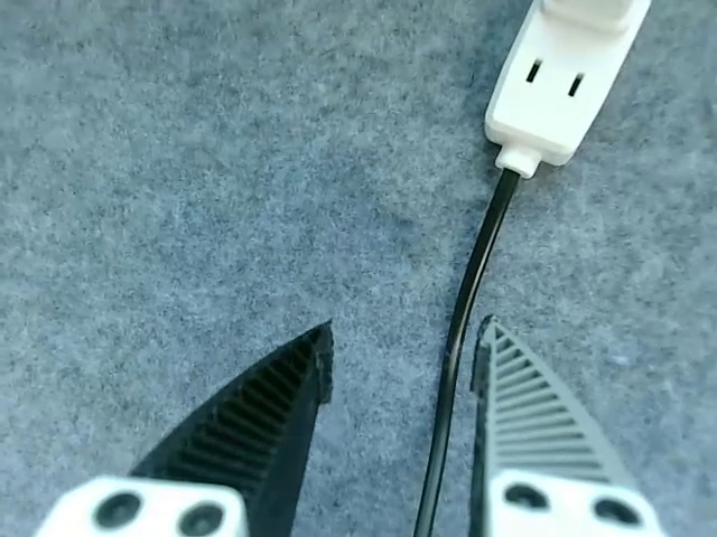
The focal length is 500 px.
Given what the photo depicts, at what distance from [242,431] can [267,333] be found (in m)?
0.11

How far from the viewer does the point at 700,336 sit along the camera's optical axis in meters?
0.16

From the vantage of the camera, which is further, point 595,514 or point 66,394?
point 66,394

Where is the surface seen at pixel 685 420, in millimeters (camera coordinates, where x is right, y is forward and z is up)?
(103, 160, -47)

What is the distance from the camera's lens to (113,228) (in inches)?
8.69

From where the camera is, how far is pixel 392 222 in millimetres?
196

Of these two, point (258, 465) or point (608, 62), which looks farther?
point (608, 62)

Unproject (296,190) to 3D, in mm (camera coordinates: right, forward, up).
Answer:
(-25, 209, 33)

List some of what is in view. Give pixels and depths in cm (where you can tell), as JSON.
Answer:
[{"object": "outlet socket", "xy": [558, 84], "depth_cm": 15.3}, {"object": "black cord", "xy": [461, 324]}]

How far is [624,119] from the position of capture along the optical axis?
17.5cm

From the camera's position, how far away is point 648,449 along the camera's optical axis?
6.37 inches

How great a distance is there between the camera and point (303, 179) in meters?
0.21

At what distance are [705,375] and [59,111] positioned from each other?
0.28 m

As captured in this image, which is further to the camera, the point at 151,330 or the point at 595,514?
the point at 151,330

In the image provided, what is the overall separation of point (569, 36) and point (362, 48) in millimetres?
83

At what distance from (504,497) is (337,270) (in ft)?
0.43

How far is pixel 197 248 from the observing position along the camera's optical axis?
8.46 inches

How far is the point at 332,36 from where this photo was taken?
209mm
